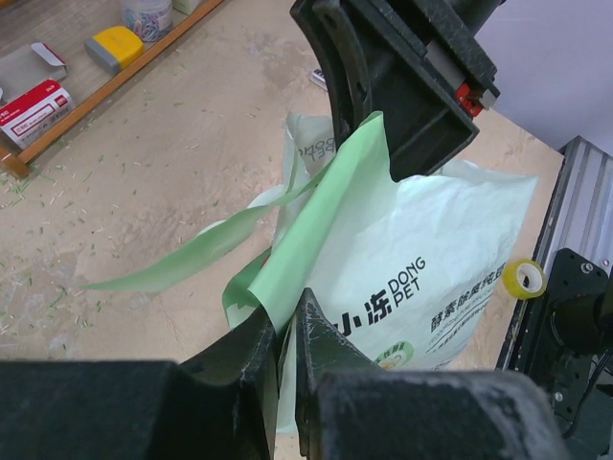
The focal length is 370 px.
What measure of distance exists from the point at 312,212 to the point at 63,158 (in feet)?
1.217

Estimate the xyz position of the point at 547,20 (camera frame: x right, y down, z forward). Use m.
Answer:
(0.298, -0.268, 0.465)

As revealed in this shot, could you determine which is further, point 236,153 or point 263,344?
point 236,153

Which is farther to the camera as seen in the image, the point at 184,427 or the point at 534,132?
the point at 534,132

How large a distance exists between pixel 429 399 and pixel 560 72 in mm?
623

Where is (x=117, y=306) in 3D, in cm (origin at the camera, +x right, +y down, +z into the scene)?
(-18.3, 6.9, 34.9)

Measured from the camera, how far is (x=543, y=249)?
0.482 metres

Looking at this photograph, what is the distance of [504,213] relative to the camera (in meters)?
0.225

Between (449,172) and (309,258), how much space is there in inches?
5.73

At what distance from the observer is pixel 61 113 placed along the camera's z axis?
0.379m

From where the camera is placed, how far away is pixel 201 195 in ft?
1.330

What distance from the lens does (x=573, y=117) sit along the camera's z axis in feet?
1.787

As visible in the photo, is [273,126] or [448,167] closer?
[448,167]

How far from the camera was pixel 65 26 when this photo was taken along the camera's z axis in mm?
438

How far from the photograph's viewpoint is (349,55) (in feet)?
0.543

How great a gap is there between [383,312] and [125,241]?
0.295 meters

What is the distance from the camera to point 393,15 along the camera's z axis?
0.503 ft
